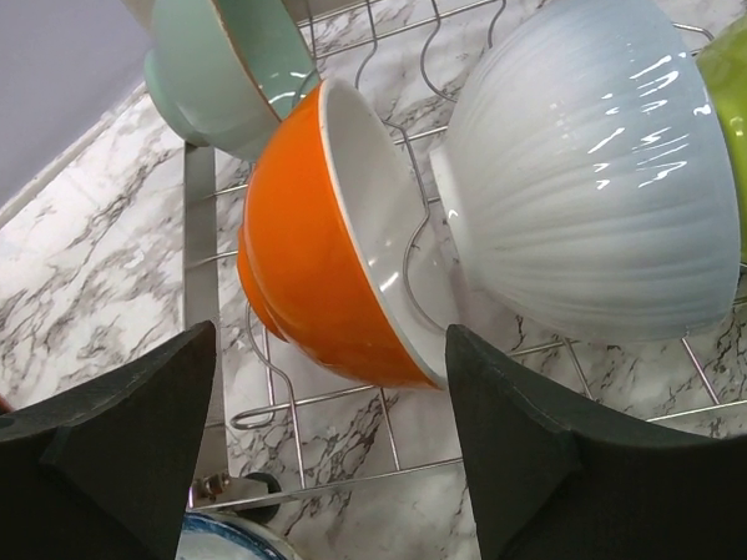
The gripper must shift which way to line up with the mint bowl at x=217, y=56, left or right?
Left, judging by the image.
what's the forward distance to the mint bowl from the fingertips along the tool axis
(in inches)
The mint bowl: 4.4 inches.
